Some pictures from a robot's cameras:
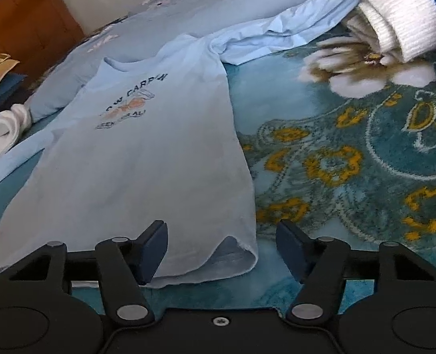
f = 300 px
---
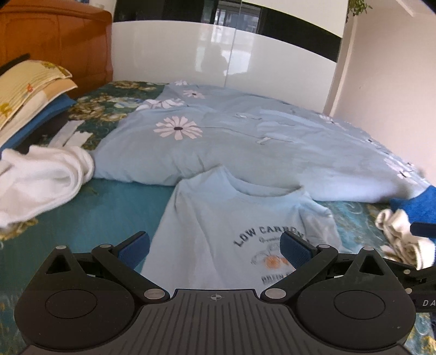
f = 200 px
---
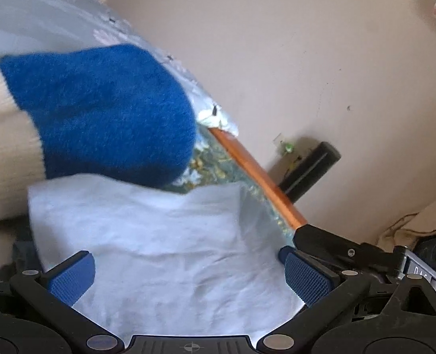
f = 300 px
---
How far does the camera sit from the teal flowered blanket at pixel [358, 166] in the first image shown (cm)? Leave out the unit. 17.6
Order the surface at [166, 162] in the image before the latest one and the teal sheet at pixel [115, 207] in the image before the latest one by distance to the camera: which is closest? teal sheet at pixel [115, 207] in the image before the latest one
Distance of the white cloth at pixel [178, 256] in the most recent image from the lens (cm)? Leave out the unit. 21.9
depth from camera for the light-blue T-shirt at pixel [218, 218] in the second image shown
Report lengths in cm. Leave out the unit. 34.9
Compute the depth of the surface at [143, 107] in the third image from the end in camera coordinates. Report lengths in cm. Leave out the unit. 38.2
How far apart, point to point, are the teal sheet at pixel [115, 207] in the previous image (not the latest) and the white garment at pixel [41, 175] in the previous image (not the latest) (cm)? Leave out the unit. 16.8
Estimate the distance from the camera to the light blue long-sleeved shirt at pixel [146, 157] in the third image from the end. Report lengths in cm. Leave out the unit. 27.6
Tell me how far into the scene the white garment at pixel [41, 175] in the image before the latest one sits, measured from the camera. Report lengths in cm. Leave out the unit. 27.8
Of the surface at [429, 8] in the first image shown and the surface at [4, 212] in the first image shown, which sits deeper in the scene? surface at [4, 212] in the first image shown
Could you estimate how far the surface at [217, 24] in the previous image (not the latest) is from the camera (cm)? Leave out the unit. 130.5
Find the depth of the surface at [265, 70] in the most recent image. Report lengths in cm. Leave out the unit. 202.9
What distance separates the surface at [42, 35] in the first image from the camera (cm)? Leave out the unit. 126.9
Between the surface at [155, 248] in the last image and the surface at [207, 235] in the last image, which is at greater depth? surface at [207, 235] in the last image
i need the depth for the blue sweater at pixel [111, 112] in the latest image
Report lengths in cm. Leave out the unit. 28.7
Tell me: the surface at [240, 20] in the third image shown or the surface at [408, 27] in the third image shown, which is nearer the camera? surface at [408, 27] in the third image shown
